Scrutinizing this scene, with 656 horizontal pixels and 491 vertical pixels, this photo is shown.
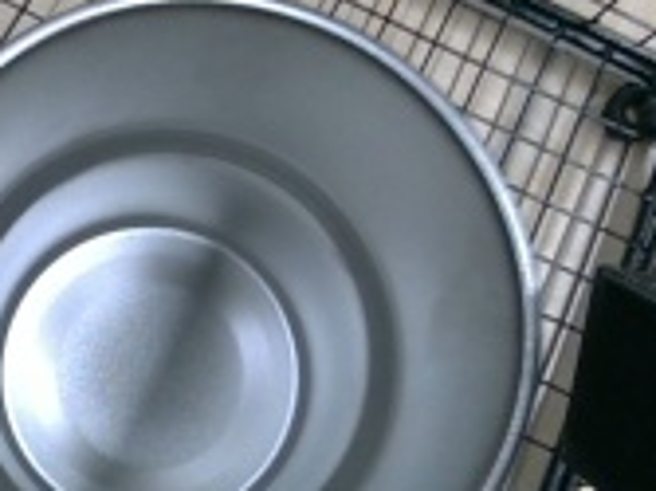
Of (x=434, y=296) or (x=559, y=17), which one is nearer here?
(x=434, y=296)

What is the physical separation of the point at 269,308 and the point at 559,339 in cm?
9.7

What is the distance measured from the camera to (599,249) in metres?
0.222

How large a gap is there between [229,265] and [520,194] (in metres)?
0.103

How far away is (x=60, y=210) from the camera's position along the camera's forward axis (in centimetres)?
13.1

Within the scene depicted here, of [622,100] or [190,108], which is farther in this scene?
[622,100]

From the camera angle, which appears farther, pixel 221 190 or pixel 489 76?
pixel 489 76

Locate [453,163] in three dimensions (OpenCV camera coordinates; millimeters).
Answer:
(15, -10, 114)

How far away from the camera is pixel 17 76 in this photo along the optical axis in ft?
0.340

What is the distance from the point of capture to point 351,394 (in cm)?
13.1

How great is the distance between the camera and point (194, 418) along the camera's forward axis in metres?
0.134

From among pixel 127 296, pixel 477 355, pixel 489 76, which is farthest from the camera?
pixel 489 76

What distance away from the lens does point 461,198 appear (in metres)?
0.115

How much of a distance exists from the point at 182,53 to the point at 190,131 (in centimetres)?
1.7

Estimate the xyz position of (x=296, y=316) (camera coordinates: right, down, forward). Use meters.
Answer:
(-0.006, 0.011, 0.138)

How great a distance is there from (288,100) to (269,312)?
0.036 metres

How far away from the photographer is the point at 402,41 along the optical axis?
0.737 ft

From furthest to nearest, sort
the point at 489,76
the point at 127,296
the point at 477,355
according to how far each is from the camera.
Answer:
1. the point at 489,76
2. the point at 127,296
3. the point at 477,355

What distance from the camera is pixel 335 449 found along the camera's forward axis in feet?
0.420

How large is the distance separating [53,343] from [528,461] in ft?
0.388

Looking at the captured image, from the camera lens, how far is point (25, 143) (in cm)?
11.6

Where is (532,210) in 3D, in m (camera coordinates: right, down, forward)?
(0.047, -0.009, 0.222)

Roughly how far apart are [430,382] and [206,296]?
40mm
